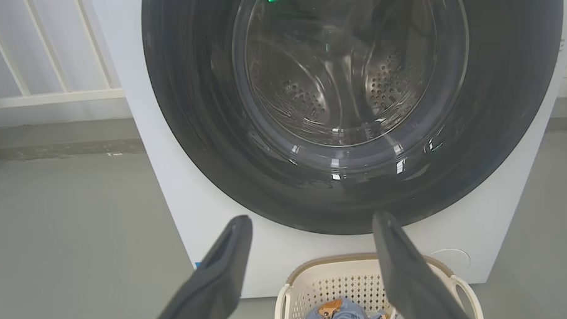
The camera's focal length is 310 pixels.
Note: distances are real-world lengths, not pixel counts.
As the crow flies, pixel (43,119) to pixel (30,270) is 29.4 inches.
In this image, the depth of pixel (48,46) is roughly 43.0 inches.
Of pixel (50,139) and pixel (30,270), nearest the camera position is pixel (30,270).
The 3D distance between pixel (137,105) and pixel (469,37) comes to 16.9 inches.
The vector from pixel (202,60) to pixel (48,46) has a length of 40.1 inches.
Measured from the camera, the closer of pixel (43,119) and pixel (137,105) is pixel (137,105).
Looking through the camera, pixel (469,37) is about 13.4 inches away.
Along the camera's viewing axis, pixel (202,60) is 15.1 inches out.
